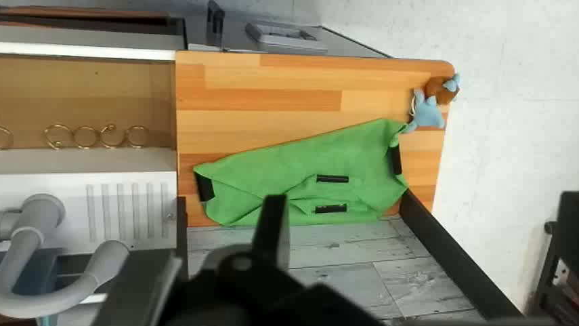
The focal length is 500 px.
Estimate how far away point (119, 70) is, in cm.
68.3
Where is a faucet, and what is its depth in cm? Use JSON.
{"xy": [23, 226], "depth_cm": 57.4}
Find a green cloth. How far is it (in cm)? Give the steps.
Position in the image: (276, 169)
Edge pixels: (205, 211), (391, 166)
Size in the image = sqrt((391 - 205)^2 + (211 - 166)^2) = 191 px
Actual size ≈ 26.6 cm
Distance from the camera = focal length * actual size / size in the image = 500 * 26.6 / 191 = 69.6 cm
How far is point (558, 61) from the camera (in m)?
1.381
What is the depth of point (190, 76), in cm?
60.1
